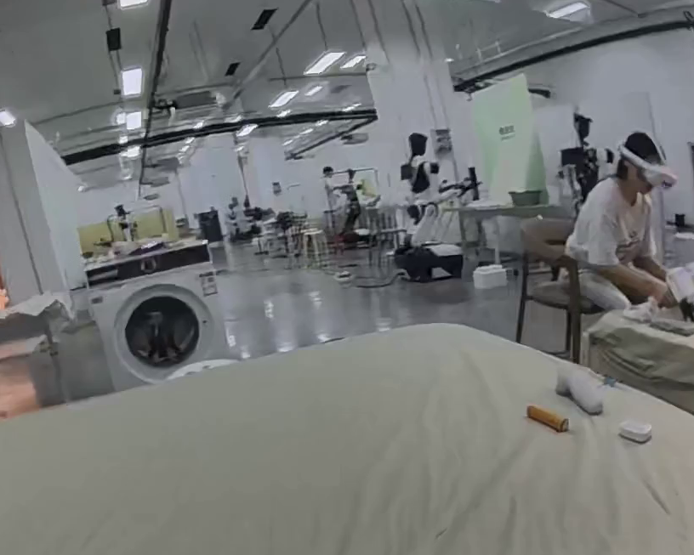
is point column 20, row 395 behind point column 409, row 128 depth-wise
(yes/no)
no
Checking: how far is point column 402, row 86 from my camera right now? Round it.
about 7.3m
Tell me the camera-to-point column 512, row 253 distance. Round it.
about 6.4m
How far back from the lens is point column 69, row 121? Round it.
about 7.7m
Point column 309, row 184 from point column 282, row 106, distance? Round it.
about 1.5m
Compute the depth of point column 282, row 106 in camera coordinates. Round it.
about 8.7m
